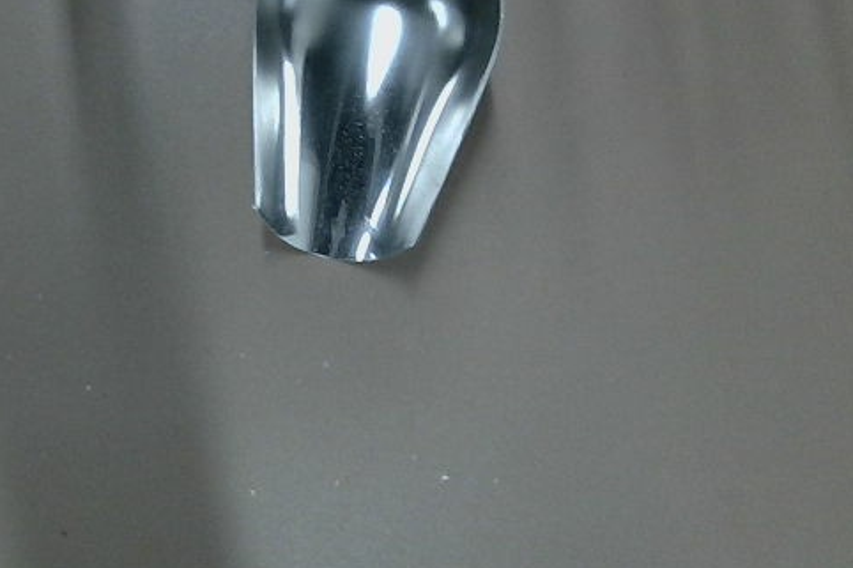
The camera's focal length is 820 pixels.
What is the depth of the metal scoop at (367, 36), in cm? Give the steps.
Actual span ≈ 9.6 cm
Opposite edges: (255, 34), (498, 40)
Apparent span = √((498 - 255)² + (40 - 34)²) = 243 px
Distance = focal length · actual span / apparent span = 820 · 9.6 / 243 = 32.4 cm
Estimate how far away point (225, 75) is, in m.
0.355
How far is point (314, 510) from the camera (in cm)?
34.6
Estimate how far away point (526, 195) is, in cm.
35.5
